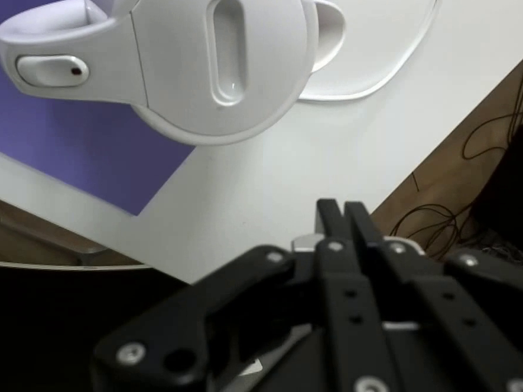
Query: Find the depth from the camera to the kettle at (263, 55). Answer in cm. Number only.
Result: 24.9
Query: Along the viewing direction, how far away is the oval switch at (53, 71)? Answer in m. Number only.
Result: 0.225
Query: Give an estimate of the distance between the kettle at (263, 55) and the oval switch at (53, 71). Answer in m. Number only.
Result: 0.112
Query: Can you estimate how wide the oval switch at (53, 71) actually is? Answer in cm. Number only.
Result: 1.7
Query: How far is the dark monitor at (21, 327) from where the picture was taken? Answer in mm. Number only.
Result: 1030
